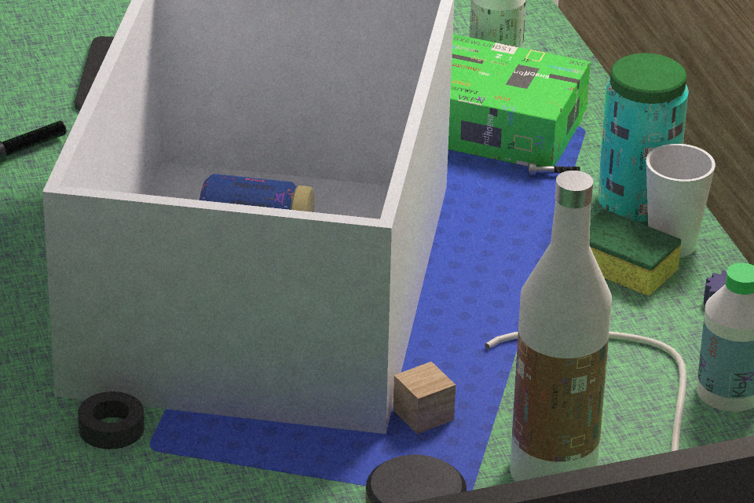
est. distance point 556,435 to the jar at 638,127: 0.43 m
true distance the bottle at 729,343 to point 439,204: 0.39 m
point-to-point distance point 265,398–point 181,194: 0.37 m
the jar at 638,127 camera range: 2.64 m
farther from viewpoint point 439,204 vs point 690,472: point 439,204
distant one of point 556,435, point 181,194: point 181,194
